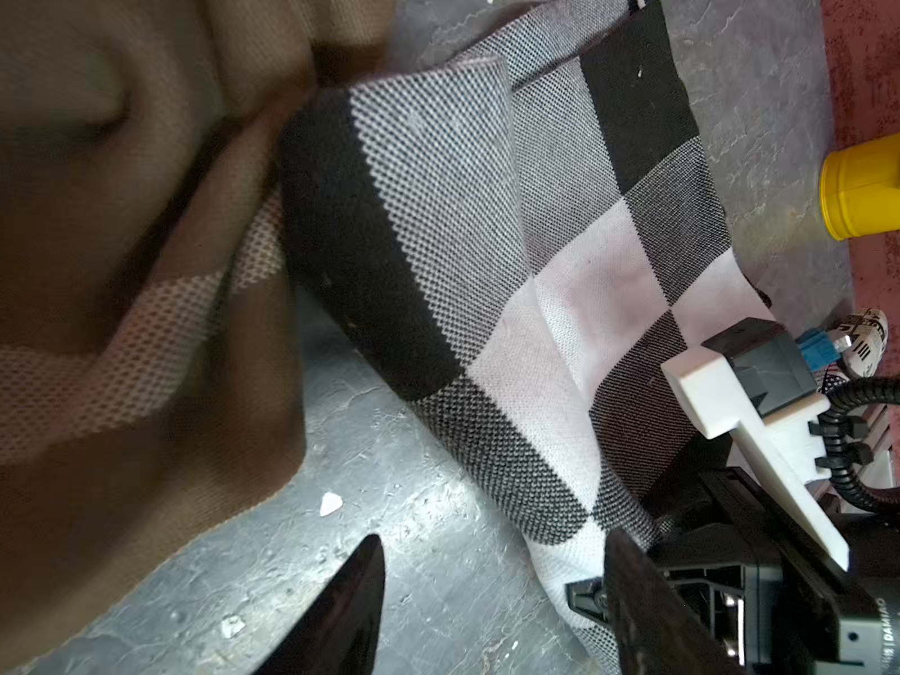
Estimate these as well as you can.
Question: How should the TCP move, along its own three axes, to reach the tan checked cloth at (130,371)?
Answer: Left 0.098 m; up 0.034 m; forward 0.024 m.

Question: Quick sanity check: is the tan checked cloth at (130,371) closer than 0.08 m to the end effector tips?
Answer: Nope.

